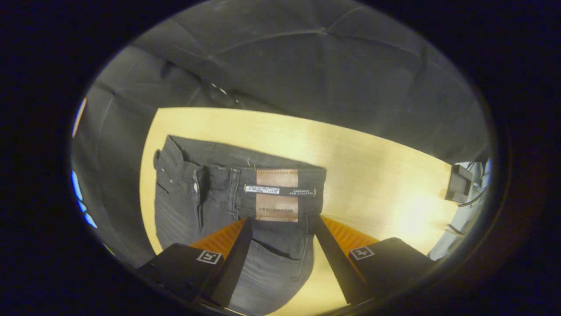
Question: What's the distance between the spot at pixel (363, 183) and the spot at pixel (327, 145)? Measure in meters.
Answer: Roughly 0.061 m.

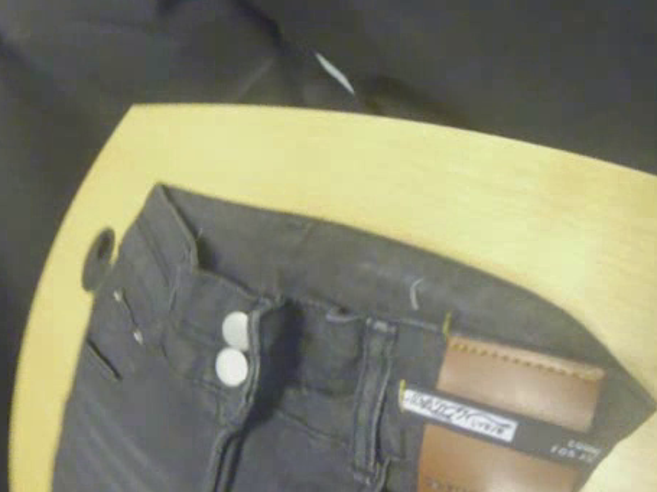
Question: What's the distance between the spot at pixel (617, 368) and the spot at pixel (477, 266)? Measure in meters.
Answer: Roughly 0.063 m.

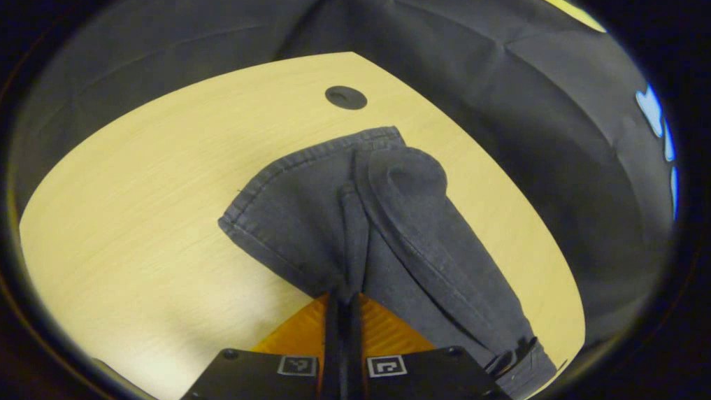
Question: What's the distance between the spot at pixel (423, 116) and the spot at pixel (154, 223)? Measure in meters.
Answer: Roughly 0.369 m.

